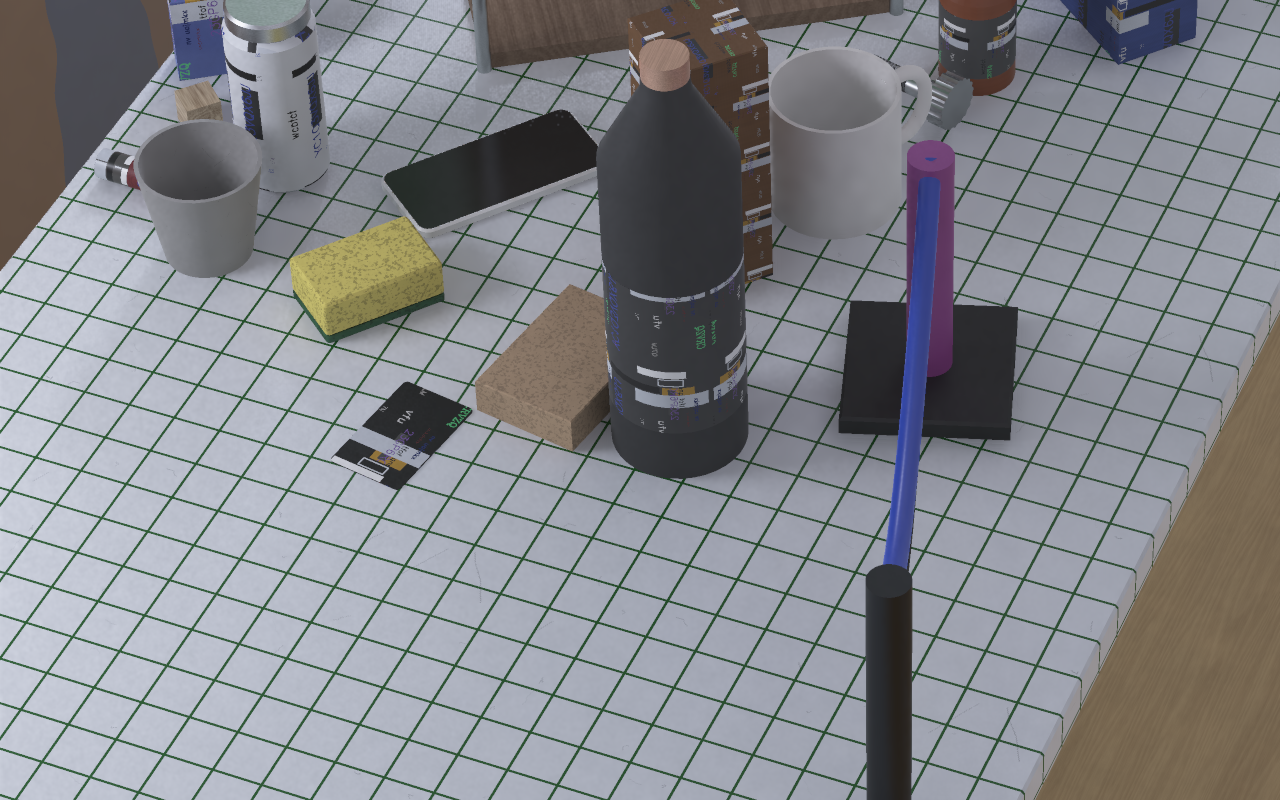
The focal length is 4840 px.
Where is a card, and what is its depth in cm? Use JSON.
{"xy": [401, 435], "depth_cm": 310.5}
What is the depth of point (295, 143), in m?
3.25
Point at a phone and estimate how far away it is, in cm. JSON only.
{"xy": [493, 173], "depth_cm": 327.7}
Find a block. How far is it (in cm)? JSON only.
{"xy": [198, 103], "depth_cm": 331.6}
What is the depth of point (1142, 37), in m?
3.34
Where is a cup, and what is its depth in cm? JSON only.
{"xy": [202, 194], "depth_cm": 325.1}
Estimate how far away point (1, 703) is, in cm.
294.8
